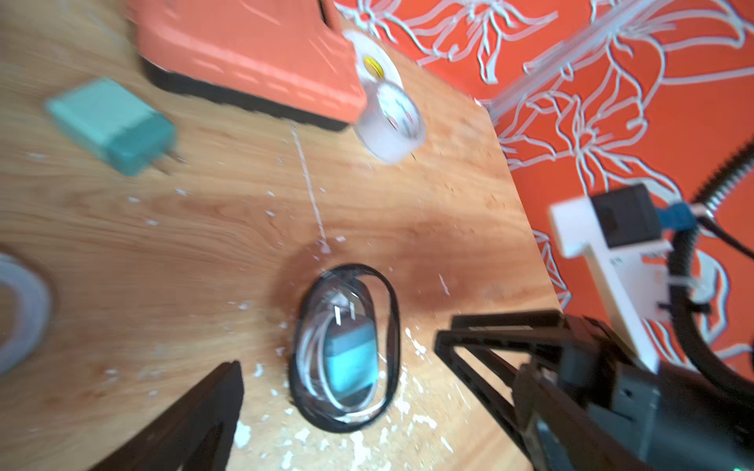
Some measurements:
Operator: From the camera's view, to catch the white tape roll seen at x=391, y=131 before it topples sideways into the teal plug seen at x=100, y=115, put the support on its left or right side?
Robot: Left.
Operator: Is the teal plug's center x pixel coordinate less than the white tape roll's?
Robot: Yes.
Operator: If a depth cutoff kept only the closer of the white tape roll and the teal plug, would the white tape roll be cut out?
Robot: Yes.
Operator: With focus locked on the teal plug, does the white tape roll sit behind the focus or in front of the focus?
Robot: Behind the focus.
